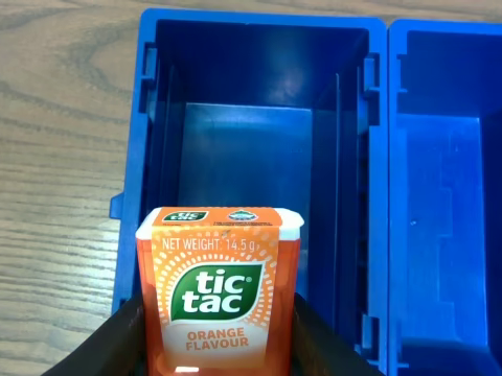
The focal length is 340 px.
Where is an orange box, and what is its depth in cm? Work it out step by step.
Position in the image: (217, 252)
Edges: (142, 291), (293, 291)
Span in pixels = 293 − 142 = 151 px
Physical span ≈ 3.5 cm
Depth = focal length × physical span ÷ span in pixels = 340 × 3.5 ÷ 151 = 7.9 cm
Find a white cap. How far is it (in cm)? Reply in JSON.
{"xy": [292, 219], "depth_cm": 7.8}
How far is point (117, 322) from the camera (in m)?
0.078
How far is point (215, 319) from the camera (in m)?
0.080
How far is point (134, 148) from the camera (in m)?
0.127
